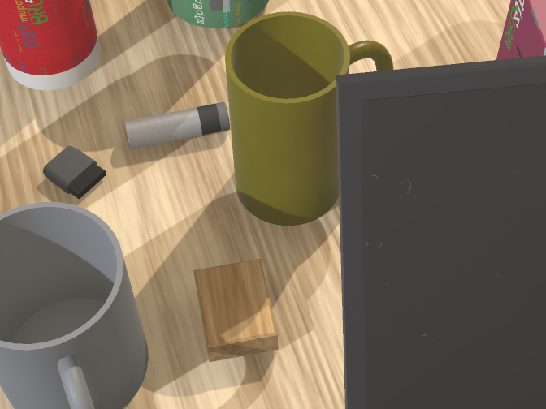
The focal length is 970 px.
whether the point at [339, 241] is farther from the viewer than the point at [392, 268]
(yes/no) yes
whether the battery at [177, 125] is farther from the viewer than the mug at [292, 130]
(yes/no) yes
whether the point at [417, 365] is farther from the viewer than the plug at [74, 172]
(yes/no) no
